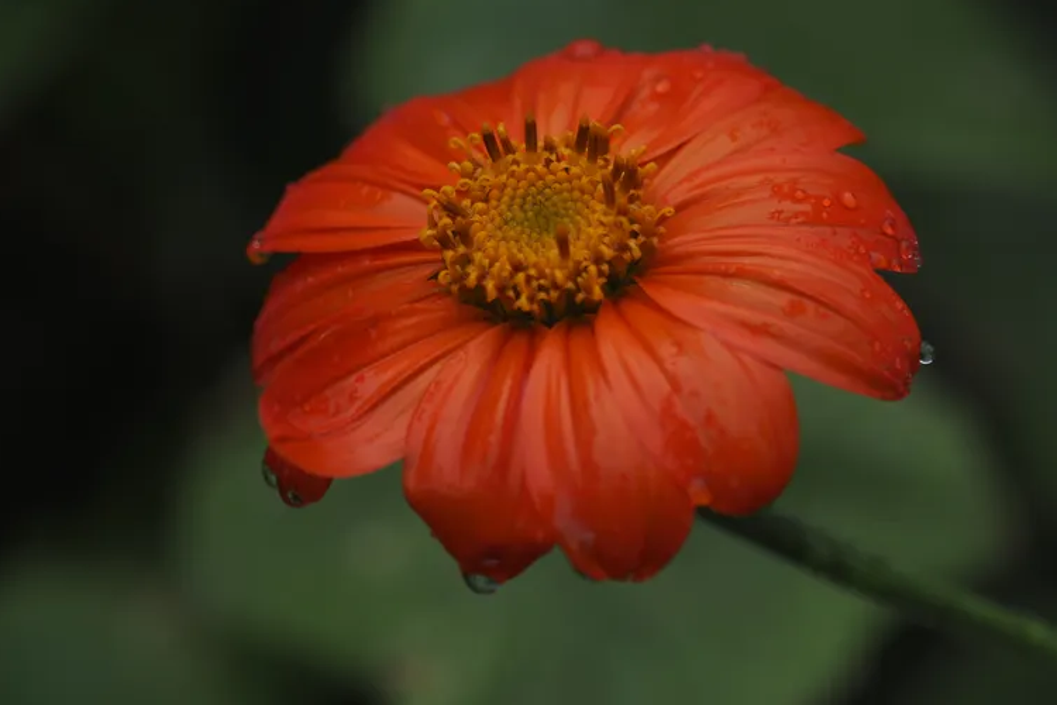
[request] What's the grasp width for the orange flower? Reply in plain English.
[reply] About 6.4 centimetres.
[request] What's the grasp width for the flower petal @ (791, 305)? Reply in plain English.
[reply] About 1.3 centimetres.
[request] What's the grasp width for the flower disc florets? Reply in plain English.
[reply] About 2.5 centimetres.
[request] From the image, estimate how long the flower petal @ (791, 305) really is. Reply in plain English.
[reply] Maybe 2.6 centimetres.
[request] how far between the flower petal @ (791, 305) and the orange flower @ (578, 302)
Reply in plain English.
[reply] That's roughly 2.5 centimetres.
